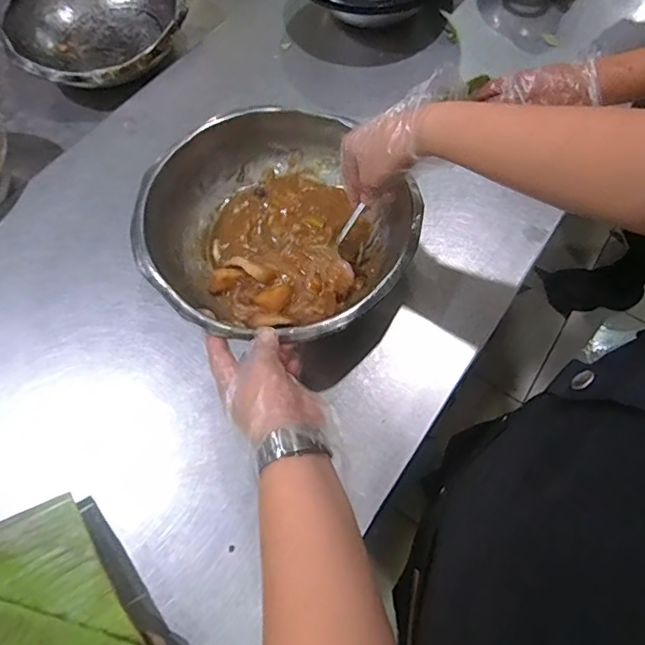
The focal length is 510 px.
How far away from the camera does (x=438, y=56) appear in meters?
0.72

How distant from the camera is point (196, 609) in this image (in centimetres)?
50.2

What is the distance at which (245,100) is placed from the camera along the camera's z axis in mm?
725

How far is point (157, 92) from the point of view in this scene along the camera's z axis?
0.77 m

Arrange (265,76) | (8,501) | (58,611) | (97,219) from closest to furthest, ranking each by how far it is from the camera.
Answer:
1. (58,611)
2. (8,501)
3. (97,219)
4. (265,76)

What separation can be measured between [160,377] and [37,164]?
483 mm

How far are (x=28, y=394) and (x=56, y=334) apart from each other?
2.73 inches

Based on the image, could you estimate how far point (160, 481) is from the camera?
54.5cm

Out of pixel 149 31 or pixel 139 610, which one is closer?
pixel 139 610

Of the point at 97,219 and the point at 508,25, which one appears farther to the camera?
the point at 508,25

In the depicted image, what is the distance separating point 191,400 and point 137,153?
0.37 m

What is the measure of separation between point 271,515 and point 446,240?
36.9 cm

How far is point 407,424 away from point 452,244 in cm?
21.7

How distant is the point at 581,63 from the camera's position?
22.08 inches

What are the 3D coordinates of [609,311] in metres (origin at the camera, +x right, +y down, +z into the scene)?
(0.890, -0.036, 1.513)

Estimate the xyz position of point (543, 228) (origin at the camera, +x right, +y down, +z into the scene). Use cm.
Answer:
(27.1, -11.6, 59.3)

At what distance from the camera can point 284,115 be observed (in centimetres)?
60.2

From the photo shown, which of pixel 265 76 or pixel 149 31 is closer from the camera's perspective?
pixel 265 76

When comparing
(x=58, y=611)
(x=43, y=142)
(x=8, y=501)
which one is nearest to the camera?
(x=58, y=611)

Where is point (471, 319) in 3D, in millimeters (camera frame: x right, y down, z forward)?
(172, -5, 573)

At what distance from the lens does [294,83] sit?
2.384 ft

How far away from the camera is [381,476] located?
0.52 meters

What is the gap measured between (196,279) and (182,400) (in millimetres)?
128
